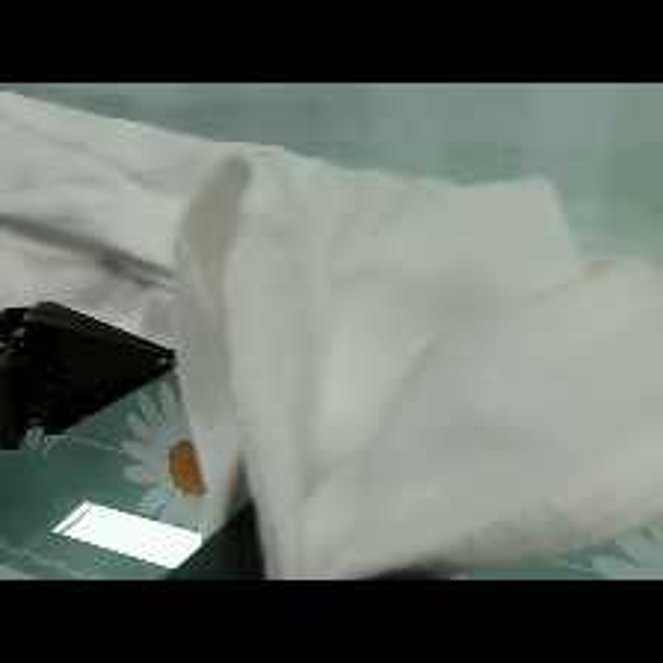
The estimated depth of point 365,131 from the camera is 35.8 centimeters.
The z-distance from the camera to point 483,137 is 33.1 centimeters.
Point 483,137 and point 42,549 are 46.5 centimeters apart.
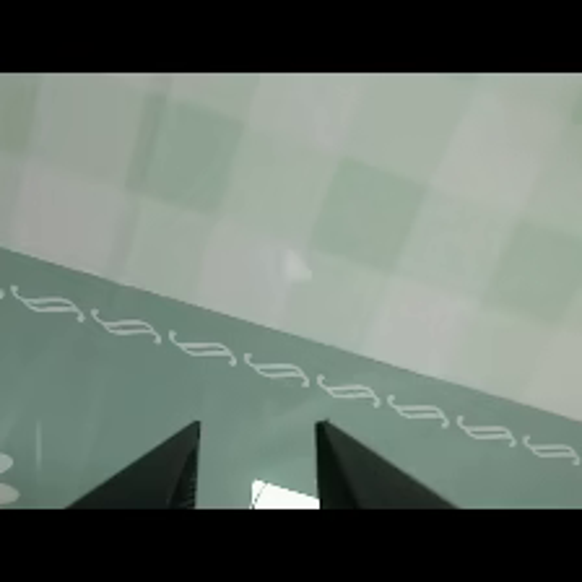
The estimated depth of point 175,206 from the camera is 24.8 centimeters.
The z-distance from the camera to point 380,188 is 24.5 centimeters.
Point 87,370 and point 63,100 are 11.6 centimeters apart.
